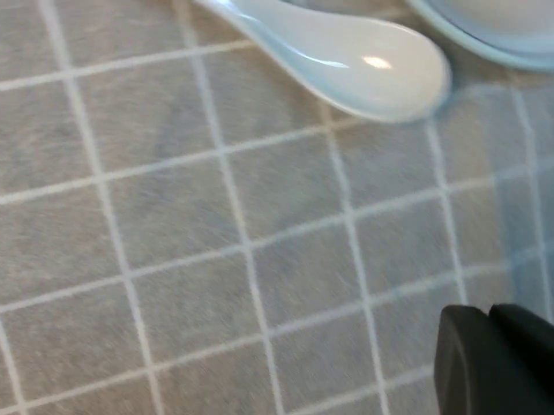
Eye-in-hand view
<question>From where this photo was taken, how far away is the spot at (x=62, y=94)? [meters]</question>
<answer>In camera coordinates, the spot at (x=62, y=94) has a depth of 0.202 m.</answer>
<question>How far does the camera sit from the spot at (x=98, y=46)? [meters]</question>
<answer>From the viewpoint of this photo, the spot at (x=98, y=46) is 0.204 m away.</answer>
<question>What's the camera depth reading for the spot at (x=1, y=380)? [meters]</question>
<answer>The estimated depth of the spot at (x=1, y=380) from the camera is 0.207 m.</answer>
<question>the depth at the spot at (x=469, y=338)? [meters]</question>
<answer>Looking through the camera, the spot at (x=469, y=338) is about 0.100 m away.</answer>
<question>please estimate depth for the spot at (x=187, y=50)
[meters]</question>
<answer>The spot at (x=187, y=50) sits 0.214 m from the camera.</answer>
